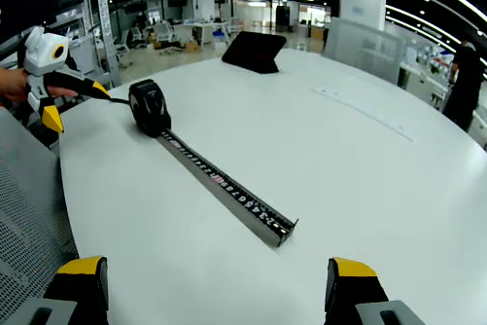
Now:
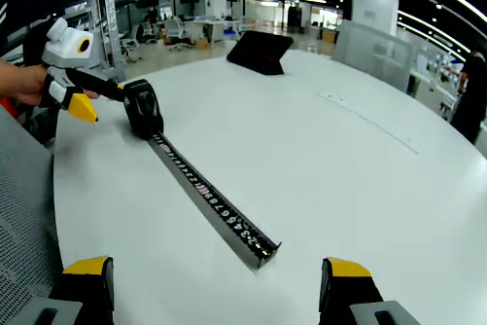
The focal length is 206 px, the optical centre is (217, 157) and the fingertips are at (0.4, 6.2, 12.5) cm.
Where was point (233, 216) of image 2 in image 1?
[250, 201]
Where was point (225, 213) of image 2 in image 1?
[242, 199]
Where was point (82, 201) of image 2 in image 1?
[95, 198]
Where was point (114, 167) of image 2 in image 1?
[125, 164]
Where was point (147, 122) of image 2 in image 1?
[155, 120]
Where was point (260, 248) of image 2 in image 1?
[279, 227]
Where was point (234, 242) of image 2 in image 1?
[252, 225]
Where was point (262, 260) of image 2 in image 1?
[283, 237]
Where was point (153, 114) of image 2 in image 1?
[160, 112]
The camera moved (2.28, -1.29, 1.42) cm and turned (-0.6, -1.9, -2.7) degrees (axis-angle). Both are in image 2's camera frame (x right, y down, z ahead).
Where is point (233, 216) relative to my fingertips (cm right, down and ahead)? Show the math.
Match in image 1: (250, 201)
Lens distortion: small
With the camera's turn undone = (250, 201) rotated by (0.6, 1.9, 2.7) degrees = (255, 201)
Shift in x = 255 - 233 = 22 px
Pixels from centre = 255 - 217 = 38 px
Depth = (focal length × move right - pixels from centre × move ahead) / shift = (206 × 2.28 - 38 × 1.42) / 22 = (469.68 - 53.96) / 22 = 415.72 / 22 = 18.9 cm
Right of the camera ≈ 1.6 cm
Down from the camera ≈ 5.5 cm
Offset = (right, down, depth) - fingertips = (1.6, 5.5, 18.9) - (0.4, 6.2, 12.5) = (1.2, -0.7, 6.4) cm
Between the fingers? no
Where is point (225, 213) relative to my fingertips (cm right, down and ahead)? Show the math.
Match in image 1: (242, 199)
Lens distortion: small
With the camera's turn undone = (242, 199) rotated by (0.6, 1.9, 2.7) degrees = (247, 198)
Shift in x = 247 - 225 = 22 px
Pixels from centre = 247 - 217 = 30 px
Depth = (focal length × move right - pixels from centre × move ahead) / shift = (206 × 2.28 - 30 × 1.42) / 22 = (469.68 - 42.6) / 22 = 427.08 / 22 = 19.4 cm
Right of the camera = (x - centre x) × depth / focal length = (225 - 217) × 19.4 / 206 = 0.8 cm
Down from the camera = (y - centre y) × depth / focal length = (213 - 157) × 19.4 / 206 = 5.3 cm
Offset = (right, down, depth) - fingertips = (0.8, 5.3, 19.4) - (0.4, 6.2, 12.5) = (0.4, -0.9, 6.9) cm
Between the fingers? no
